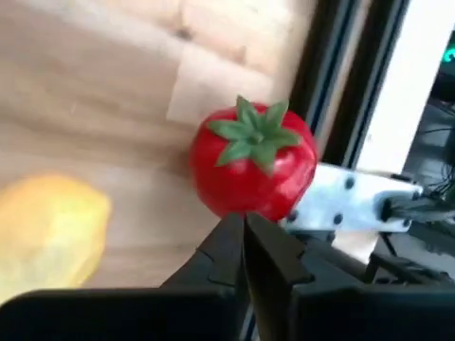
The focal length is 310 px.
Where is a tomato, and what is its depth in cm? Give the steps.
Pixel: (253, 156)
Opposite edges: (189, 153), (316, 164)
Size in the image = √((316 − 189)² + (164 − 153)²) = 127 px
Actual size ≈ 6.8 cm
Depth = focal length × actual size ÷ size in the image = 310 × 6.8 ÷ 127 = 16.6 cm
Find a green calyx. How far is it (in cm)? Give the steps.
Pixel: (255, 134)
Opposite edges: (210, 129), (299, 140)
Size in the image = √((299 − 210)² + (140 − 129)²) = 90 px
Actual size ≈ 4.5 cm
Depth = focal length × actual size ÷ size in the image = 310 × 4.5 ÷ 90 = 15.5 cm
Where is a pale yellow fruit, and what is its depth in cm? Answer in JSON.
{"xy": [21, 245], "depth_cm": 11.0}
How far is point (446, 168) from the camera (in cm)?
200.1
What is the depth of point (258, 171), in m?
0.152
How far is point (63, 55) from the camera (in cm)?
14.5
